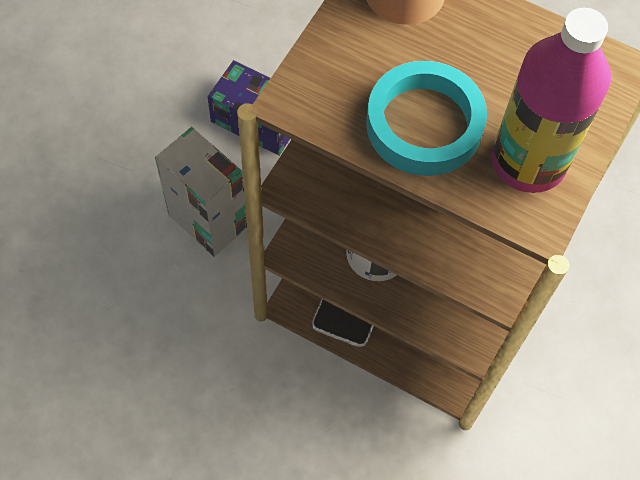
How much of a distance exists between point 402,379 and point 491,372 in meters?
0.234

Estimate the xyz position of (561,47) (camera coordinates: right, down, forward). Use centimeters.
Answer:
(17.4, -13.9, 74.2)

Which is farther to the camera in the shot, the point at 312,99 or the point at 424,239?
the point at 424,239

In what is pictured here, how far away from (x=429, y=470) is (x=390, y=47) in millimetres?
577

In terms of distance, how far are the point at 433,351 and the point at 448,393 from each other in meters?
0.168

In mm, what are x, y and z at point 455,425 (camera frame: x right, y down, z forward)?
(172, 235, 1304)

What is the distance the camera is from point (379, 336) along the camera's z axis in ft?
4.401

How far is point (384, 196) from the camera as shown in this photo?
1.061 m

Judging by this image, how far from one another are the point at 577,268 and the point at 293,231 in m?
0.426

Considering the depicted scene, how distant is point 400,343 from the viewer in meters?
1.338

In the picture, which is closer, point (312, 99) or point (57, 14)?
point (312, 99)

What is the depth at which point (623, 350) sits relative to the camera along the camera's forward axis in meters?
1.353

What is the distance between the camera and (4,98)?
1.493m

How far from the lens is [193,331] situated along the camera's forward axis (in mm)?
1348

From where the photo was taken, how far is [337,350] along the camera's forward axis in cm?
133.2

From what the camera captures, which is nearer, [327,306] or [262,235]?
[262,235]

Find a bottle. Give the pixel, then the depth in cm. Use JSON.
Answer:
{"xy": [553, 104], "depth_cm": 76.3}

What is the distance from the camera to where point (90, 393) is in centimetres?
130.9
